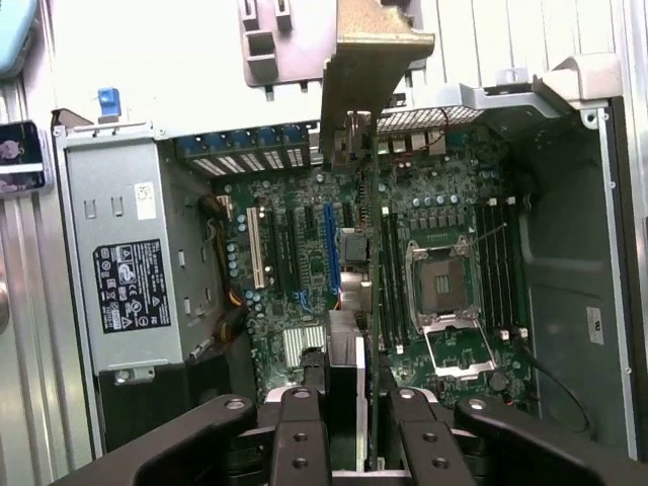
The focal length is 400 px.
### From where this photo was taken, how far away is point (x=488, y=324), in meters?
0.437 m from the camera.

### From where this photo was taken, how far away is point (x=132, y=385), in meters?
0.291 m from the camera.

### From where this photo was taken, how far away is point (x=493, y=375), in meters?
0.437 m from the camera.

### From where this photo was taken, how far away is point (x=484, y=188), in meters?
0.435 m from the camera.

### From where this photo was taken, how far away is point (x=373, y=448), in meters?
0.115 m from the camera.

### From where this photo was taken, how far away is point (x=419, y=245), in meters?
0.438 m from the camera.

